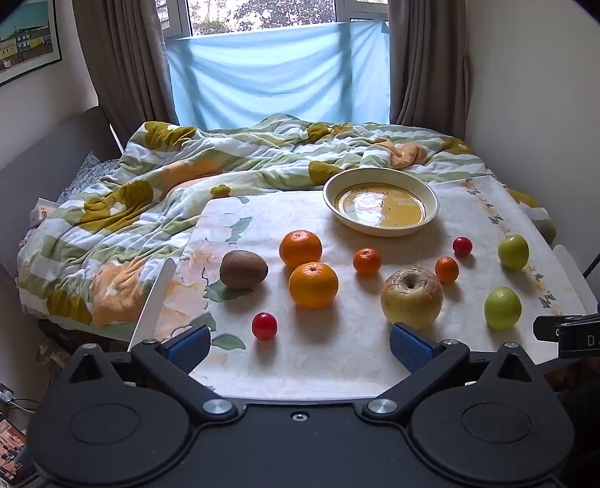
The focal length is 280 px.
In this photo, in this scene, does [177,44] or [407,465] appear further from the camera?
[177,44]

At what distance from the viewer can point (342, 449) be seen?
4.8cm

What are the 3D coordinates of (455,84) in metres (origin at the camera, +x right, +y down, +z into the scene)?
(0.845, -0.970, 1.124)

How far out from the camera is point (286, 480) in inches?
1.57

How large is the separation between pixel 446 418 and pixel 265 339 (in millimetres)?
257

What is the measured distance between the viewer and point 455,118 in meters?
1.230

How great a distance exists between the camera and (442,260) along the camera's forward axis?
0.329 m

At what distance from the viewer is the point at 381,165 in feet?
2.868

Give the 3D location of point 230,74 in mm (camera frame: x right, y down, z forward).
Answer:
(-397, -1072, 1305)

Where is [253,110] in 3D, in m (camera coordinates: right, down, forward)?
(-0.276, -0.893, 1.461)

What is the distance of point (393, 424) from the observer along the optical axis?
0.179ft

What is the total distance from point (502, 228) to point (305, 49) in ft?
4.632

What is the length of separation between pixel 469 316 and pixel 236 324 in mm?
286

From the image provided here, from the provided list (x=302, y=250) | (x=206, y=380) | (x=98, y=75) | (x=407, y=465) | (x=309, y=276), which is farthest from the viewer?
(x=98, y=75)

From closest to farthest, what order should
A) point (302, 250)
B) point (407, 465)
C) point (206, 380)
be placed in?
point (407, 465) < point (206, 380) < point (302, 250)

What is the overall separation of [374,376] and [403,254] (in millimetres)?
190

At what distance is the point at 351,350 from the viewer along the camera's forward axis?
0.287 meters

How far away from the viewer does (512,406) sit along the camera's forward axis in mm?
49

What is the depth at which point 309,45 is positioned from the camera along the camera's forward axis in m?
1.199

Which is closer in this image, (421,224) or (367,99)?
(421,224)

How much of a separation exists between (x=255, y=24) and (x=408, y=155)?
1112mm

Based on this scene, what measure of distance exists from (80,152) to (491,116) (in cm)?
204.1
